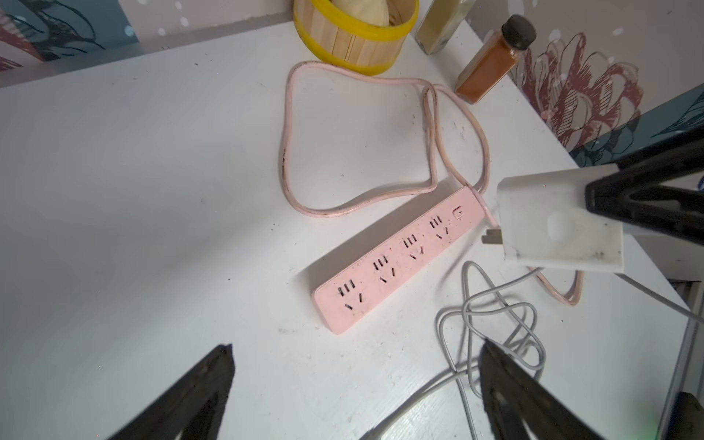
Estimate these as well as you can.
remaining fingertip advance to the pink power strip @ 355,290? 11.5 centimeters
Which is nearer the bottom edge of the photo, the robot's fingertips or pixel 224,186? the robot's fingertips
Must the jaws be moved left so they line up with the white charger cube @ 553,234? no
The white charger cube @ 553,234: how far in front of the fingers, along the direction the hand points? 6.3 centimeters
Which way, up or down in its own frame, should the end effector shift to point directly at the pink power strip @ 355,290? down
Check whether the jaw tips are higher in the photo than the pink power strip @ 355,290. no
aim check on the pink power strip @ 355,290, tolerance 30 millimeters no
